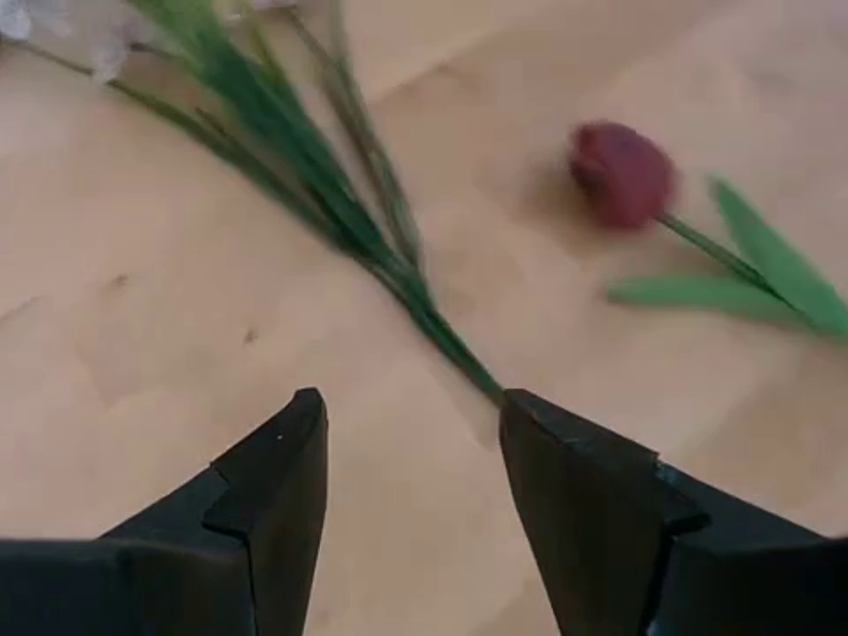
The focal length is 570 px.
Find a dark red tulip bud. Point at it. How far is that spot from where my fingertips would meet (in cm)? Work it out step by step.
Where the fingertips would meet: pixel (411, 424), depth ≈ 11.0 cm
Dark red tulip bud: pixel (620, 172), depth ≈ 21.5 cm
Ahead = object depth - fingertip depth = 21.5 - 11.0 = 10.5 cm
Right of the fingertips ≈ 8.9 cm
Down from the fingertips ≈ -7.6 cm
Total distance = √(ahead² + right² + down²) = √(10.5² + 8.9² + (-7.6)²) = 15.7 cm
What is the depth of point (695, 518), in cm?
6.0
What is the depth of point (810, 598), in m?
0.041
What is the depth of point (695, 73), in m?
0.262
